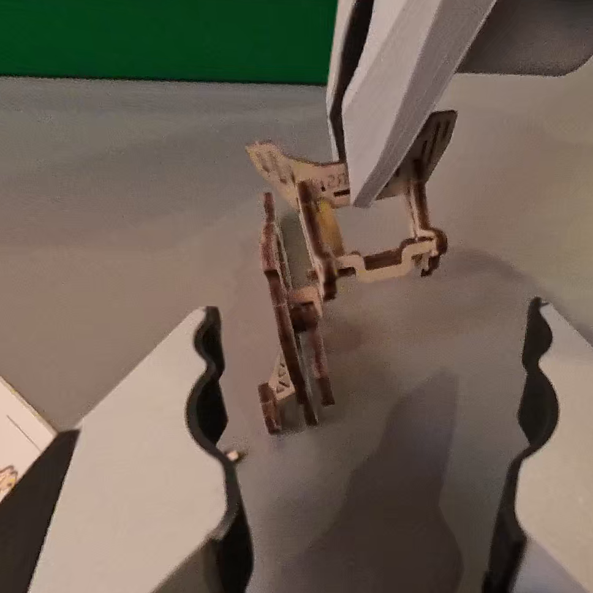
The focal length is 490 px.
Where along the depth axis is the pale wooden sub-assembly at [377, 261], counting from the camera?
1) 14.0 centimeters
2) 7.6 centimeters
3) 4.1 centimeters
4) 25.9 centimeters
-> 1) 14.0 centimeters
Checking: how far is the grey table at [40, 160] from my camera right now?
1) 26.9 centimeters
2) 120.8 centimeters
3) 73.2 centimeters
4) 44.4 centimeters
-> 1) 26.9 centimeters
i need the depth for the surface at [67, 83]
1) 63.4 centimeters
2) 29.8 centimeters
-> 2) 29.8 centimeters
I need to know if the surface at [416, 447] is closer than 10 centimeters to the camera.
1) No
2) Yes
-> 1) No
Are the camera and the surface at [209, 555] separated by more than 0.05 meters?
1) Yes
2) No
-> 1) Yes
